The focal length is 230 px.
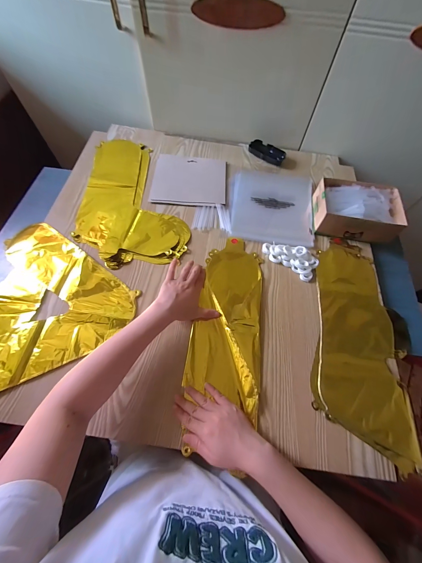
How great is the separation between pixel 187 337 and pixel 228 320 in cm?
9.0

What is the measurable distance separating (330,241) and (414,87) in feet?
1.521

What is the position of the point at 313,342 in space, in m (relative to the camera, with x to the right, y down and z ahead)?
(0.206, 0.121, 0.463)

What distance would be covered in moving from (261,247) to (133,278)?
304 millimetres

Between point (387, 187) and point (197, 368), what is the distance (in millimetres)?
623

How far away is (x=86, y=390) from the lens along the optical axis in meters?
0.321

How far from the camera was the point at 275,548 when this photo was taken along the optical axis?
235mm

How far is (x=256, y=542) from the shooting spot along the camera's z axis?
0.241m

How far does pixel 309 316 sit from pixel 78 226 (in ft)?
1.865

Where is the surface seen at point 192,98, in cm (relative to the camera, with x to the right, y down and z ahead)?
(-5.2, -52.3, 66.5)

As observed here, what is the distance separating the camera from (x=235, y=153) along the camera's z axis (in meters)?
0.717

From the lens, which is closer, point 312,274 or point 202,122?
point 312,274

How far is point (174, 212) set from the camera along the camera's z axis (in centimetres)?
60.4

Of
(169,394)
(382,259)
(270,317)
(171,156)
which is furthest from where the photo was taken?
(171,156)

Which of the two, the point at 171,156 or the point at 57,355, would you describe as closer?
the point at 57,355

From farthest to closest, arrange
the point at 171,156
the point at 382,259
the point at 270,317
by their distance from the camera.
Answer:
the point at 171,156, the point at 382,259, the point at 270,317

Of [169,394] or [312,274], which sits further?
[312,274]

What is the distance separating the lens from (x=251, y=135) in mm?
736

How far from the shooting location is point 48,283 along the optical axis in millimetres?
496

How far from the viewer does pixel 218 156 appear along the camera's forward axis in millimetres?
704

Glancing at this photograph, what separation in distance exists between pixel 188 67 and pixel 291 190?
415 millimetres

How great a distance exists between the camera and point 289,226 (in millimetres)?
589

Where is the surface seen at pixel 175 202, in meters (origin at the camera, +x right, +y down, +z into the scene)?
(-0.095, -0.208, 0.618)
